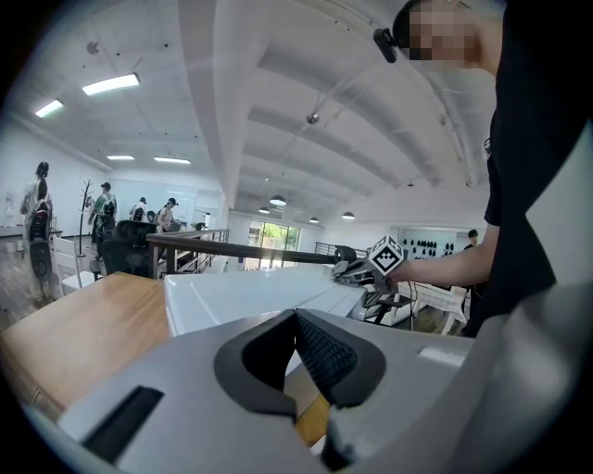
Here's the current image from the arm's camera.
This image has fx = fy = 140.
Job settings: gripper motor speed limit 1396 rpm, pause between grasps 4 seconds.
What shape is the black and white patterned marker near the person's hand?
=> Cube
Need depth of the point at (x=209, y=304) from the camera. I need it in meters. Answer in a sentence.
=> I'd estimate 0.19 m.
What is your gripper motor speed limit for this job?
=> 1396 rpm
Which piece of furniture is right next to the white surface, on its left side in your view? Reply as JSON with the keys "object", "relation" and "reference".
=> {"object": "wooden table", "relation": "next to", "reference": "white surface"}
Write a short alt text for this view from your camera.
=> Fisheye gripper view of a bright, open indoor space
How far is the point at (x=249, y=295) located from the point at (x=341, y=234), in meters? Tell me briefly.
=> Approximately 5.91 m.
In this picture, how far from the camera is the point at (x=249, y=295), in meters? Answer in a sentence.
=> It's roughly 0.26 m from the lens.
